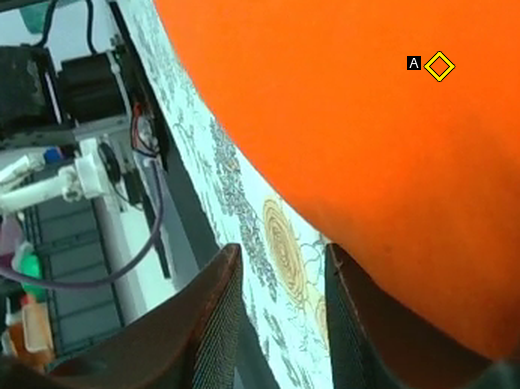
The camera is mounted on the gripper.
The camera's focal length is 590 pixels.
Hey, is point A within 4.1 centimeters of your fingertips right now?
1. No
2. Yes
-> 1
